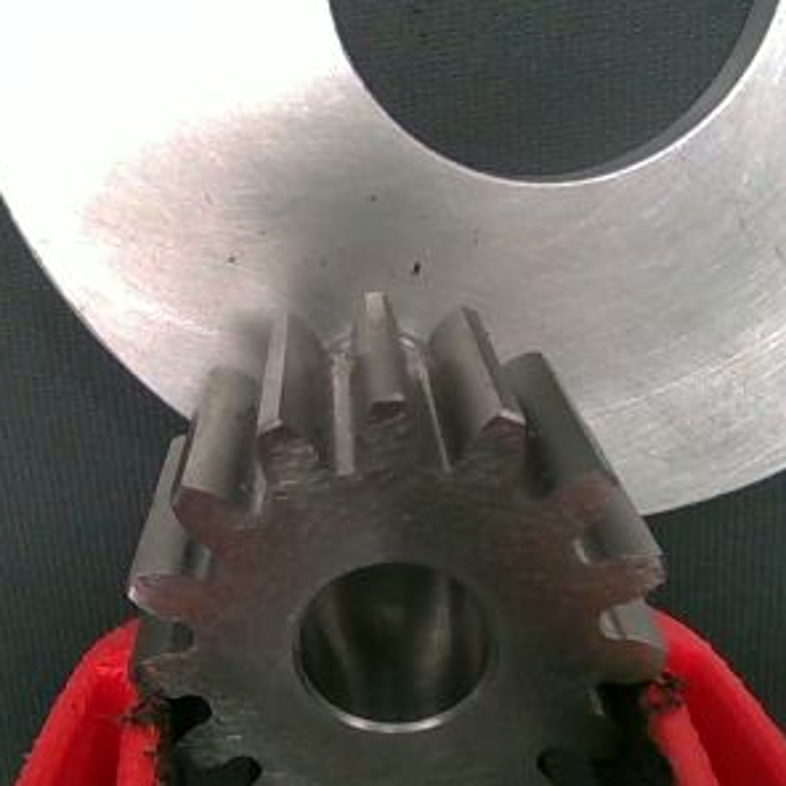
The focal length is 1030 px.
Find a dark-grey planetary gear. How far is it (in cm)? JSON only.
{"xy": [466, 612], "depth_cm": 8.1}
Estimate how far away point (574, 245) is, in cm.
12.0
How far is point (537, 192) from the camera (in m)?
0.12
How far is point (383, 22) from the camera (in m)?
0.12
